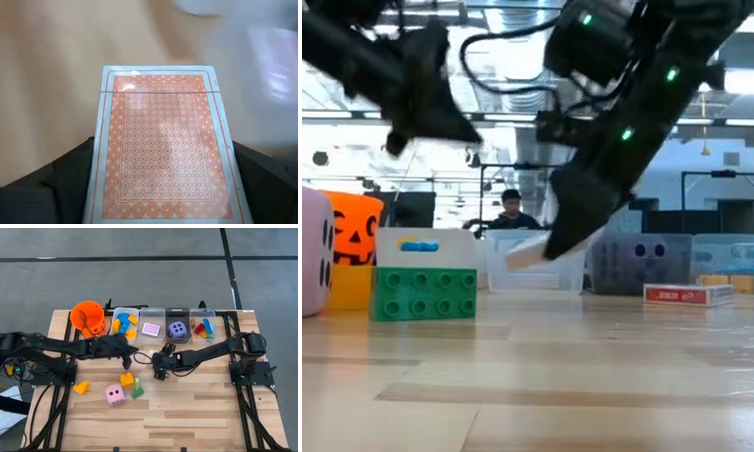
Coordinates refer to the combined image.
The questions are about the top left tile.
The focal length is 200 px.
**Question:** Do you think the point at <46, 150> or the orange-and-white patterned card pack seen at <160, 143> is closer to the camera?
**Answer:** orange-and-white patterned card pack seen at <160, 143>

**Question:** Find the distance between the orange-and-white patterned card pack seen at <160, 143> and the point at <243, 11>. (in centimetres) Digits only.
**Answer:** 24.4

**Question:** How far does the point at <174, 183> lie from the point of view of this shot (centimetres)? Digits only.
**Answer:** 8.3

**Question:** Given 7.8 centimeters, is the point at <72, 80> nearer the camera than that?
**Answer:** No.

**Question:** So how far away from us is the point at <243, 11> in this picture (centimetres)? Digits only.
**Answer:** 25.7

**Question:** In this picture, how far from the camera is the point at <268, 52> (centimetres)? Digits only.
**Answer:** 25.0

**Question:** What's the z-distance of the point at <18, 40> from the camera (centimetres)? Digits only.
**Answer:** 15.3

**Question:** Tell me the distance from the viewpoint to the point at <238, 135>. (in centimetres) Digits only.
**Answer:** 19.8

